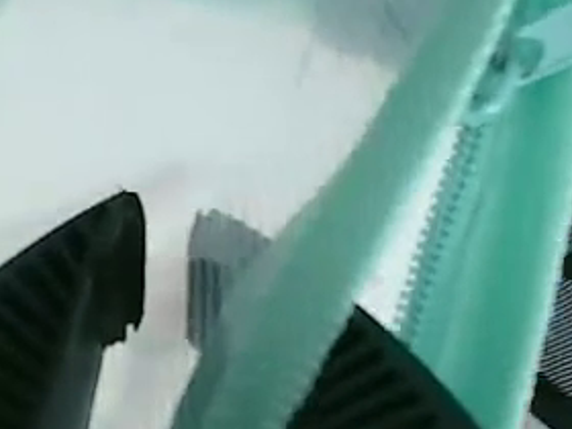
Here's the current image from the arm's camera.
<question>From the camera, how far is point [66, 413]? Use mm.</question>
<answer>105 millimeters.</answer>
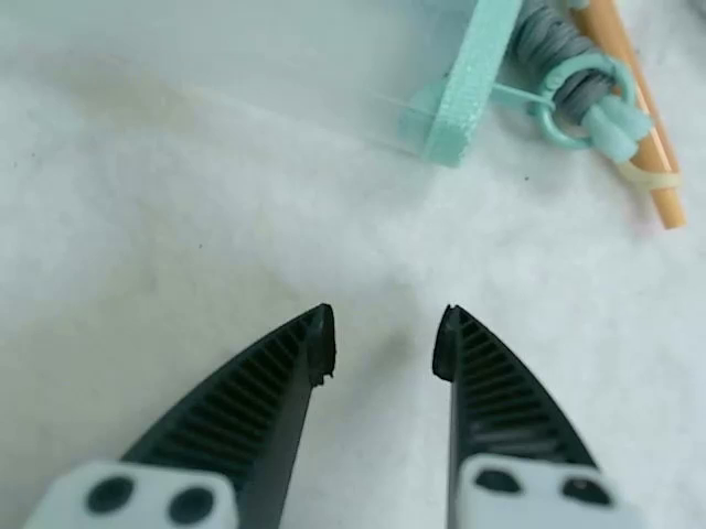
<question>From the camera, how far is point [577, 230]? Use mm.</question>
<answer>145 millimeters.</answer>
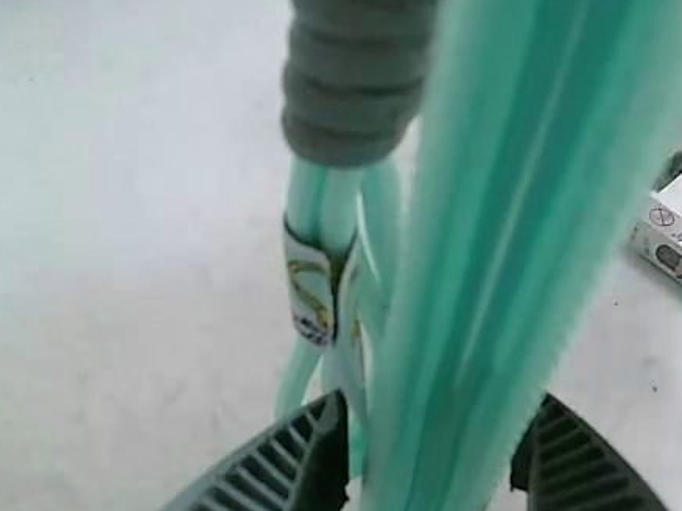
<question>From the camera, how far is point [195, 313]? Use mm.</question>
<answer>258 millimeters.</answer>
